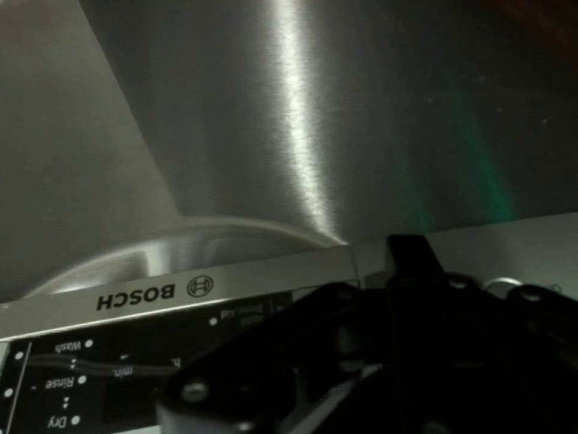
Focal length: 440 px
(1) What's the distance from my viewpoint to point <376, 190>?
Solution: 25.5 cm
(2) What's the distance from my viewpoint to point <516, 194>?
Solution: 23.6 cm
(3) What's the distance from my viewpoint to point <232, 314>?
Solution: 18.9 cm
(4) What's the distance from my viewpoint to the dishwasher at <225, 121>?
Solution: 33.2 cm
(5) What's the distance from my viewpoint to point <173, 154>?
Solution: 31.1 cm
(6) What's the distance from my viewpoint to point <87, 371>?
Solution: 18.3 cm
